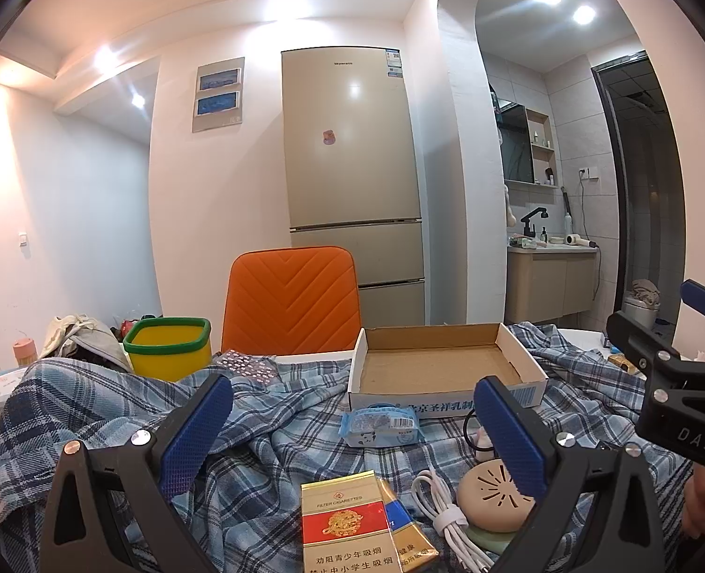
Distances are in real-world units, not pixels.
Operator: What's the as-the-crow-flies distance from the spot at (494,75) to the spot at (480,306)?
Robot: ~170.2 cm
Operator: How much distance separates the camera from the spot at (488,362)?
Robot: ~39.5 cm
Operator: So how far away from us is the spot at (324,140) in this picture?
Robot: ~100.0 cm
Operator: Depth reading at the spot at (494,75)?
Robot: ~148.8 cm
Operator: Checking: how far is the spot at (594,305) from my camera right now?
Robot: ~150.0 cm
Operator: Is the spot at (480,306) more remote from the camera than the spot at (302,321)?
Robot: yes
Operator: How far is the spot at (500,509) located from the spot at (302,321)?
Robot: ~60.4 cm
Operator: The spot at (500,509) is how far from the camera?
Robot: ~13.5 cm
